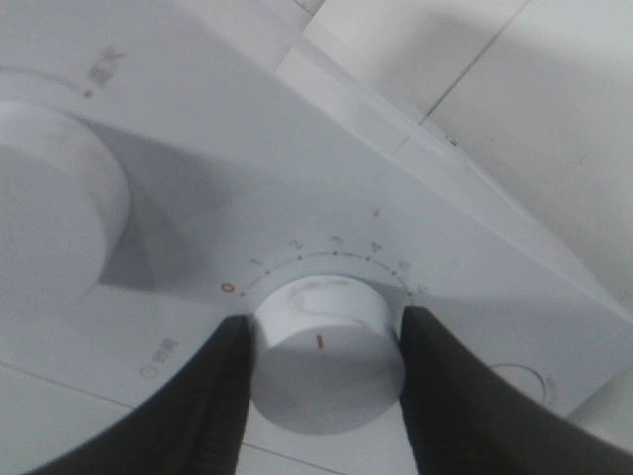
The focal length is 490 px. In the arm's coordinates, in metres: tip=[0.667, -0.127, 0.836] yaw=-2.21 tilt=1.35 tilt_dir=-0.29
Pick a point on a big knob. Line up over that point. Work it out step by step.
Big knob: pixel (48, 209)
Going straight down, the gripper lands at: (317, 348)
Offset right in the picture ≈ 0.012 m (measured parallel to the ground, though from here the point appears left of the landing spot)
Offset up in the picture ≈ -0.001 m
Picture right, in the arm's axes = (cos(yaw), sin(yaw)) = (cos(-2.21), sin(-2.21)) = (-0.597, -0.803)
Picture up, in the arm's axes = (-sin(yaw), cos(yaw)) = (0.803, -0.597)
Move = offset right × picture right + offset up × picture up = 0.012 × (-0.597, -0.803) + (-0.001) × (0.803, -0.597) = (-0.008, -0.009) m
Target = tip + move = (0.667, -0.127) + (-0.008, -0.009) = (0.659, -0.136) m
Length of the move = √((-0.008)² + (-0.009)²) = 0.012 m
Lined up before the move (within 0.02 m)? 0.012 < 0.02, so yes
